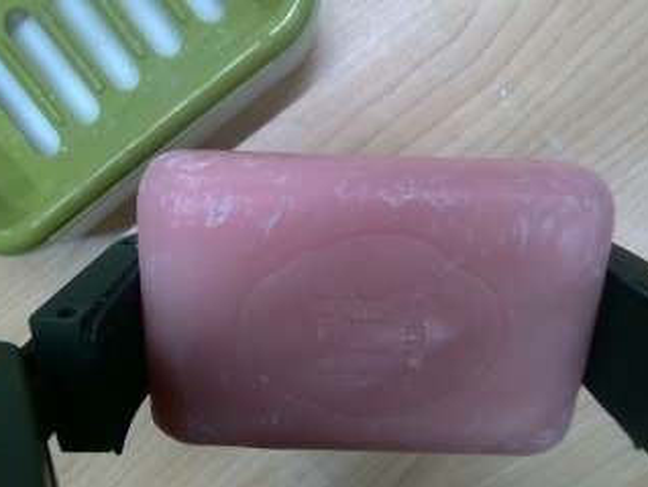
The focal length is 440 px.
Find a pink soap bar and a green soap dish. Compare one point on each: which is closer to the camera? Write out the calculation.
Pink soap bar: pixel (375, 302), depth ≈ 7.2 cm
Green soap dish: pixel (31, 113), depth ≈ 14.5 cm
Compare the depths: 7.2 < 14.5
Closer: pink soap bar
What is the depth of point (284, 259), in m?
0.070
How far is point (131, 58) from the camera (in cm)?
14.1
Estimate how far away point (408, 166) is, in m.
0.069
